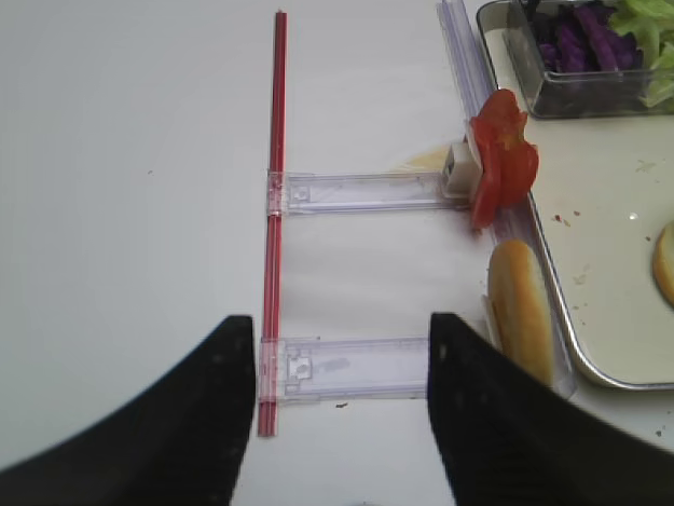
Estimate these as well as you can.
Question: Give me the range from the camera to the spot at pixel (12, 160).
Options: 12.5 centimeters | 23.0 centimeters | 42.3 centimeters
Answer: 42.3 centimeters

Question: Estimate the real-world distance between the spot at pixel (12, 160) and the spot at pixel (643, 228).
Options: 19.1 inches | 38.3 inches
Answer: 19.1 inches

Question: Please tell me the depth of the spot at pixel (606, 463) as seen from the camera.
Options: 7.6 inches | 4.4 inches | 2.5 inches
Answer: 2.5 inches

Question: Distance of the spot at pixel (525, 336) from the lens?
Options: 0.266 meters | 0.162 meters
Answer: 0.266 meters

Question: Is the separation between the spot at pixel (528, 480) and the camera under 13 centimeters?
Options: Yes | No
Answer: Yes

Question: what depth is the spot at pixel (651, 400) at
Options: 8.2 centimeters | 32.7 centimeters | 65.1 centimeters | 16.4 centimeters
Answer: 32.7 centimeters

